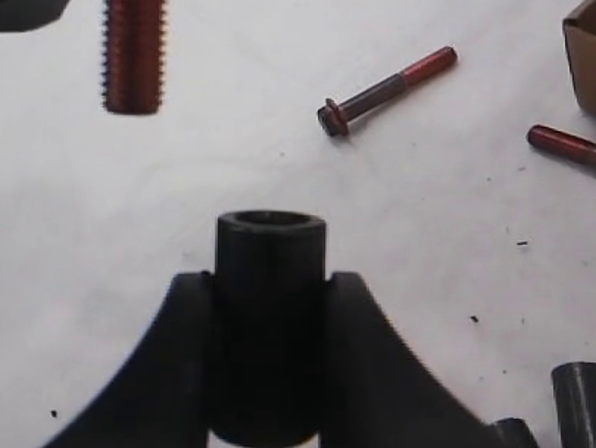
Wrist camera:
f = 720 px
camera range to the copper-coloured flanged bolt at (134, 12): 100 mm
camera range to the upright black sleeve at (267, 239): 107 mm
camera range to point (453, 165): 314 mm
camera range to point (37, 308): 354 mm
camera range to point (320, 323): 108 mm
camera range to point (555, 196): 288 mm
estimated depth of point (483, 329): 268 mm
